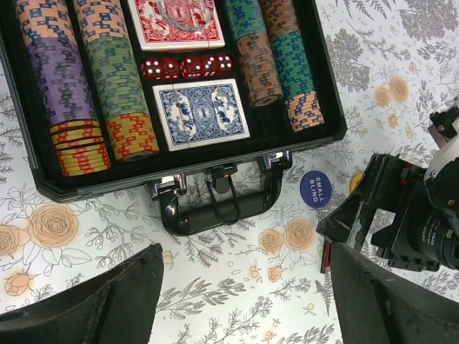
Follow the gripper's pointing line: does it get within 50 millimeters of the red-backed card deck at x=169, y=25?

No.

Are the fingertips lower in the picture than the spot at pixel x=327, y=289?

No.

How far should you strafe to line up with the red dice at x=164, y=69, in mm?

81 millimeters left.

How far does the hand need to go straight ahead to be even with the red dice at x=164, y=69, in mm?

Around 240 millimeters.

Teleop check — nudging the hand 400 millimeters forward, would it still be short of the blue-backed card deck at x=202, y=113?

No.

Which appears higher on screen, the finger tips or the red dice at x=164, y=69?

The red dice at x=164, y=69.

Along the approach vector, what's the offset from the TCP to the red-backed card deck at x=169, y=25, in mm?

Around 276 millimeters.

